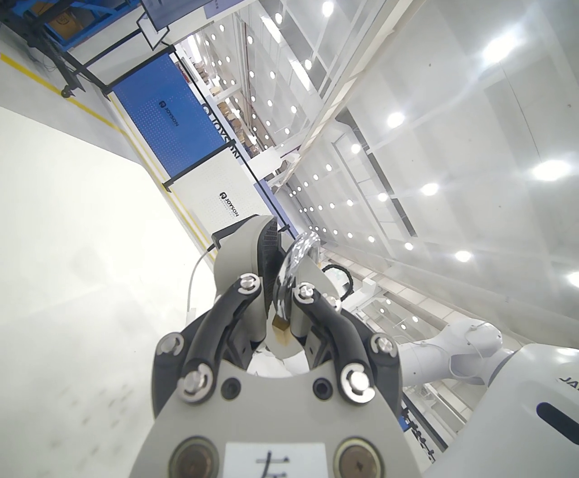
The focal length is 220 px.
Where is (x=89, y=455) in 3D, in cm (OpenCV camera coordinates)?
(-15.4, 17.3, 15.0)

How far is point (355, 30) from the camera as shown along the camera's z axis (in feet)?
11.44

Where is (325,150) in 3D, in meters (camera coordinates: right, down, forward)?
(1.240, -2.462, 5.938)

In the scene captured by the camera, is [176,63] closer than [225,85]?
Yes

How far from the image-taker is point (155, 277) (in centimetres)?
38.9

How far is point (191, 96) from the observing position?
2.95 m

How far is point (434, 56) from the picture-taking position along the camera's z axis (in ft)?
9.50

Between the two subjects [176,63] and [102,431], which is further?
[176,63]

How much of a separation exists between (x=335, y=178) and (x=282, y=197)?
6.350 ft

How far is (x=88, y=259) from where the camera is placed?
0.27 meters

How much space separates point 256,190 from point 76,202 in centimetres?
305.2

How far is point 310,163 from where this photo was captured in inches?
266.86

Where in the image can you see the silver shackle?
(295, 254)

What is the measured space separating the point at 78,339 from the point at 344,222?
7.18 m

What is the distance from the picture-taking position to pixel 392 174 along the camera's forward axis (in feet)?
15.18

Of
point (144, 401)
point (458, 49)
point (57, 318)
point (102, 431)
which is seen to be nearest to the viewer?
point (102, 431)

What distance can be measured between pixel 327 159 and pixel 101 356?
655.8 cm

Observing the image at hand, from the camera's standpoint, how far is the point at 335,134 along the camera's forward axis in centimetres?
539.9
